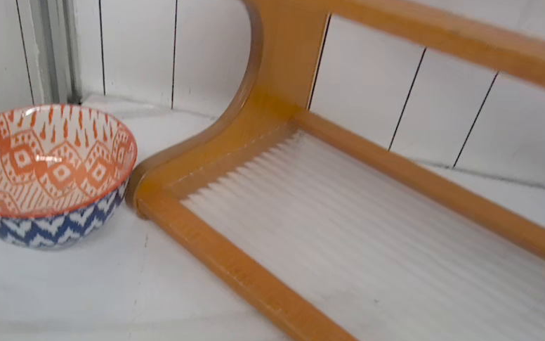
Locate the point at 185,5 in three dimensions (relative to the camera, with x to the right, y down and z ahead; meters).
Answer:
(-0.081, -0.138, 0.434)

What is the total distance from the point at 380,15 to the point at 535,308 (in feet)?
0.684

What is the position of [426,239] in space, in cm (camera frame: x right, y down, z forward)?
(10.0, 4.6, 35.6)

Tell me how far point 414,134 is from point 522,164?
8.1 centimetres

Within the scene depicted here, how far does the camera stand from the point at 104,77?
47.8 centimetres

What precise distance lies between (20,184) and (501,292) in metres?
0.321

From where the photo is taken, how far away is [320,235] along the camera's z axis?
0.336 m

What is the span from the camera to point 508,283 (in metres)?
0.335

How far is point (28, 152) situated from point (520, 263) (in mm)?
343

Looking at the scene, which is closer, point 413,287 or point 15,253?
point 15,253

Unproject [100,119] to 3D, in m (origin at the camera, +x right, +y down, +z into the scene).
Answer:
(-0.122, -0.034, 0.321)

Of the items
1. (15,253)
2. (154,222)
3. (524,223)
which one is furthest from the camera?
(524,223)

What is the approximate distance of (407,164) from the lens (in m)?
0.411

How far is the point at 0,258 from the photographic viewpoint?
0.261 m

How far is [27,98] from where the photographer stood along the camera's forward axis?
0.434 metres

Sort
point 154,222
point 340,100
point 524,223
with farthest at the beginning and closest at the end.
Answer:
point 340,100
point 524,223
point 154,222

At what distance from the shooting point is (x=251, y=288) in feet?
0.888

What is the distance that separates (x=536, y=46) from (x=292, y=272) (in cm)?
16.9

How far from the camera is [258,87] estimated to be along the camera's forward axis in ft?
1.242

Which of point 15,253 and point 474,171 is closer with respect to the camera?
point 15,253

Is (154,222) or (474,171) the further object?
(474,171)

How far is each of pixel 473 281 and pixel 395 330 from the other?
0.073m

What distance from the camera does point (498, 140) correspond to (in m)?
0.437
